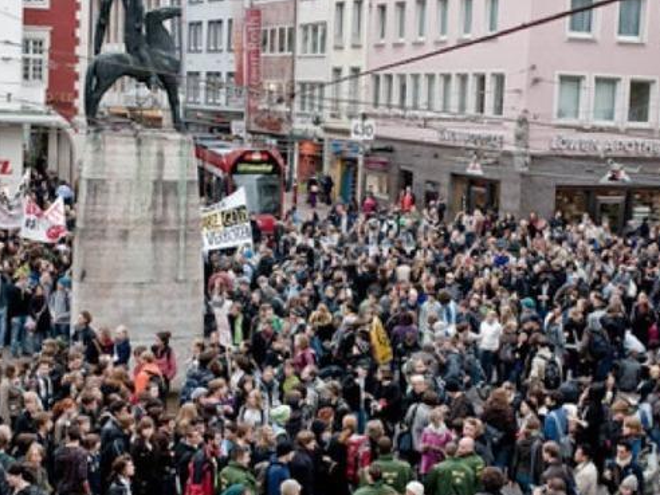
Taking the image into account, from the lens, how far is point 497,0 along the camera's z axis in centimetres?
4826

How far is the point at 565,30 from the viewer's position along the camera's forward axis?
46.4 m

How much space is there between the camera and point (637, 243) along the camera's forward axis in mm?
33143

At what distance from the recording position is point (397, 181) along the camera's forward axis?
57359mm

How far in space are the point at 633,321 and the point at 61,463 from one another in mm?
13037

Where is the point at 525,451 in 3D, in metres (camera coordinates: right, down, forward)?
(2.05, 2.14, 14.64)

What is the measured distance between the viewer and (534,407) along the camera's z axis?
15712mm

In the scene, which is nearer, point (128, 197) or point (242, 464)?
point (242, 464)

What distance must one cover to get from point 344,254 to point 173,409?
969 centimetres

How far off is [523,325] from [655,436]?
4.21 meters

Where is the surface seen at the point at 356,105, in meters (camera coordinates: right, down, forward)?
(1.13, -6.16, 60.39)

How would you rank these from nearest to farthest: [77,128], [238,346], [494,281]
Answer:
[238,346], [494,281], [77,128]

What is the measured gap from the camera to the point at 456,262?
27730mm

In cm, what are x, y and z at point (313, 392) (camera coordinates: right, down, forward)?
(-20, 173, 1665)

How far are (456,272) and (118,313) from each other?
23.8 feet

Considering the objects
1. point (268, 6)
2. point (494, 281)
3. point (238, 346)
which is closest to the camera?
point (238, 346)

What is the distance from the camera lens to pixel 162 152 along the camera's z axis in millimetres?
22371

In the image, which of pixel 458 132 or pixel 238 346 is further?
pixel 458 132

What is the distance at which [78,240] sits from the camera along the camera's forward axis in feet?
73.1

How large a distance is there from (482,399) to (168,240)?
20.7 feet

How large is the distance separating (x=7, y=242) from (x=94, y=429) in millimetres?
16283

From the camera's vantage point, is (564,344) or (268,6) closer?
(564,344)

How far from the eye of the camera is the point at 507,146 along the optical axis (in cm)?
4730
